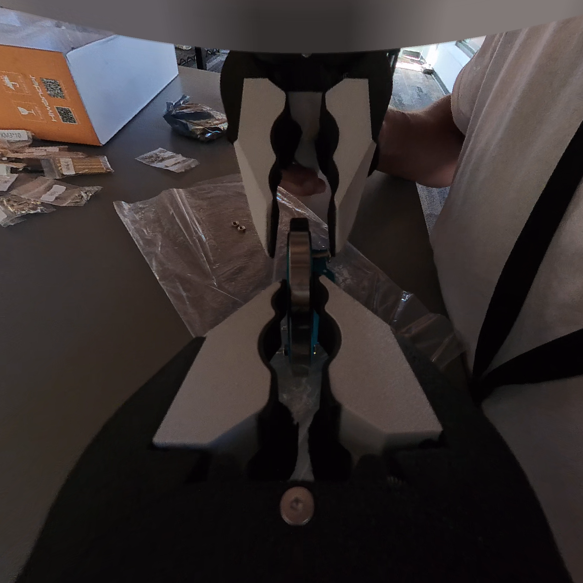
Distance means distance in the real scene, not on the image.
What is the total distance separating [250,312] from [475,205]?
212mm

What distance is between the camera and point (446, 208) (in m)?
0.28

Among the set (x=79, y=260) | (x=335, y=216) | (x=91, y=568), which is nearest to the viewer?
(x=91, y=568)

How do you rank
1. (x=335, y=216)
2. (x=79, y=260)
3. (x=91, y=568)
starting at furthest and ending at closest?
(x=79, y=260), (x=335, y=216), (x=91, y=568)

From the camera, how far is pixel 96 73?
1.151 feet

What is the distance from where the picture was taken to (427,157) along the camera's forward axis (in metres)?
0.35

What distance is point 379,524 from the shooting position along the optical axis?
0.04m

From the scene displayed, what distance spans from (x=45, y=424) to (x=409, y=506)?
198 mm

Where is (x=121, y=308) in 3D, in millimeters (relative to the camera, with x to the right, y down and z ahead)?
(-124, 14, 216)

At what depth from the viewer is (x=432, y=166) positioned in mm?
353

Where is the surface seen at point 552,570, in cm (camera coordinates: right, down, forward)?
(4.2, 4.5, 4.1)

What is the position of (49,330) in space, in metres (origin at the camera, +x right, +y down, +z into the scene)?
(-0.163, 0.027, 0.200)

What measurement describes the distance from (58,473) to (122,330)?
3.43 inches

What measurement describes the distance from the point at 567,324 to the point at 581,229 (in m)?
0.05

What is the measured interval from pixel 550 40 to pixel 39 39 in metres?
0.55

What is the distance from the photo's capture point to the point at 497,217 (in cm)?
20.0

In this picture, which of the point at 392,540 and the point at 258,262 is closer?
the point at 392,540

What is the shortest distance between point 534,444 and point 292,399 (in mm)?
139

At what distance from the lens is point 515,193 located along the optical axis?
0.617 feet

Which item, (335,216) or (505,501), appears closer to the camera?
(505,501)

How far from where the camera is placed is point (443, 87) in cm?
378.1

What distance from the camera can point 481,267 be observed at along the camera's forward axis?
20.8 centimetres
